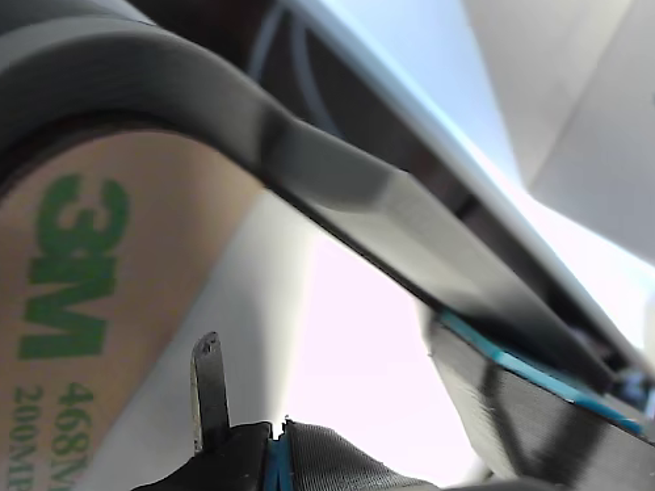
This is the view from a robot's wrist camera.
1. Range to the surface at (557, 168)?
Approx. 12.7 in.
2. What's the range from the camera to the surface at (225, 7)?
Approx. 8.7 in.
3. The surface at (83, 433) — depth?
Approx. 4.4 in.
